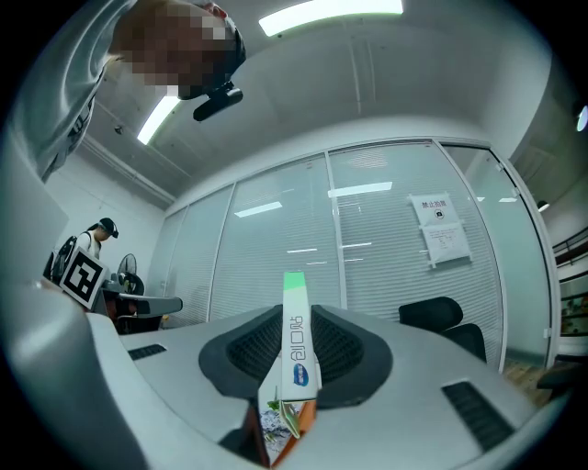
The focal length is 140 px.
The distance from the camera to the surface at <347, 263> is 82 cm.
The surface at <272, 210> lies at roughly 123 cm from the camera.
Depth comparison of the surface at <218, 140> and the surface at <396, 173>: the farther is the surface at <218, 140>.
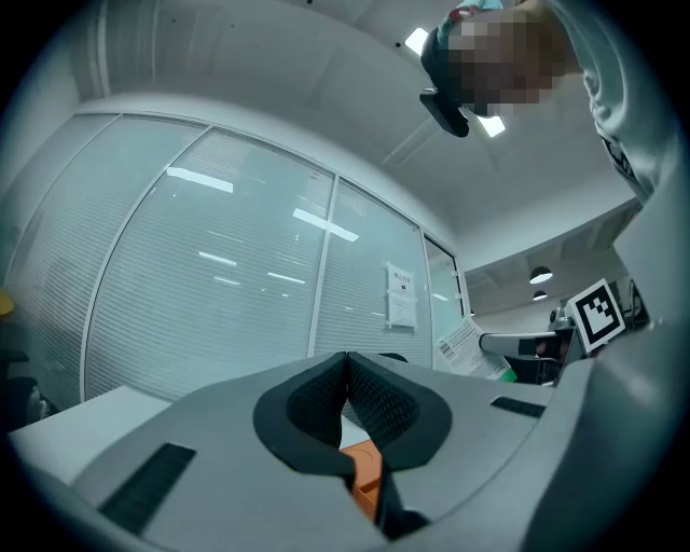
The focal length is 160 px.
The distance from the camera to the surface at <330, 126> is 160 cm.
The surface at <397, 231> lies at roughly 155 cm from the camera.
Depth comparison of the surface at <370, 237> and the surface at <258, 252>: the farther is the surface at <370, 237>.
